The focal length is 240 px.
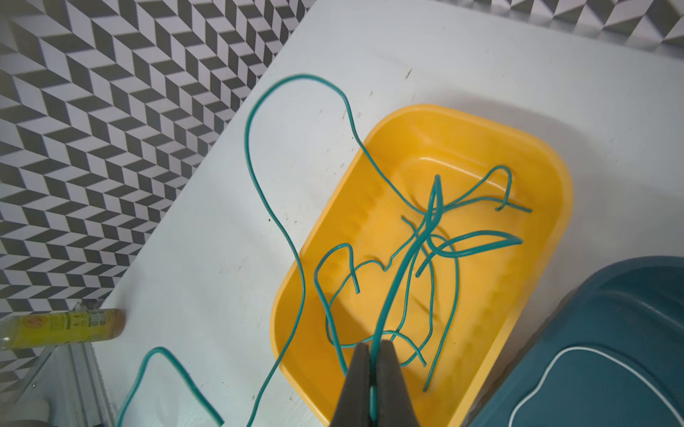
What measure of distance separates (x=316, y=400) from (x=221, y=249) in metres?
0.250

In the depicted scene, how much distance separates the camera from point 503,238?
21.0cm

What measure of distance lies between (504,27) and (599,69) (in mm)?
108

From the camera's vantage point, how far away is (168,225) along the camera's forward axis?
396 millimetres

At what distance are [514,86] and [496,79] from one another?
0.067ft

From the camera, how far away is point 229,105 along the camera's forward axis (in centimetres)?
45.1

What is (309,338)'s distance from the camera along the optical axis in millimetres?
220

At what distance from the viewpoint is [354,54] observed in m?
0.352

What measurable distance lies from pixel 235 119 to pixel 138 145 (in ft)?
0.525

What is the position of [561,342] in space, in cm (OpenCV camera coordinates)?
(14.5, 8.3, 17.3)

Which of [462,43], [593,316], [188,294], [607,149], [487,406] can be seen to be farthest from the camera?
[188,294]

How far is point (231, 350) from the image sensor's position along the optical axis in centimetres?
28.8

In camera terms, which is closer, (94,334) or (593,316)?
(593,316)

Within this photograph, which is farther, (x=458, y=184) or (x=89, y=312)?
(x=89, y=312)

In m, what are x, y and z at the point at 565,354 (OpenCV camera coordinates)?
(0.146, 0.090, 0.171)

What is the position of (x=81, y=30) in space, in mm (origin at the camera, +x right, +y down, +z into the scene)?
(-345, -220, 293)

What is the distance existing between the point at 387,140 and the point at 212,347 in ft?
1.035

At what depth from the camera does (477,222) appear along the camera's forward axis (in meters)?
0.221

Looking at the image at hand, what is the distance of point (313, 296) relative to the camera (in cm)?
23.4

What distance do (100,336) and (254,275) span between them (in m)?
0.271

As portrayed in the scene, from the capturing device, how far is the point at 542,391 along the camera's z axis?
17.0cm

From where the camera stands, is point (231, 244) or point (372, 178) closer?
point (372, 178)

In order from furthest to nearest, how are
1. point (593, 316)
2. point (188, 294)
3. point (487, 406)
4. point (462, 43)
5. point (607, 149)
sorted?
point (188, 294) > point (462, 43) > point (607, 149) > point (593, 316) > point (487, 406)
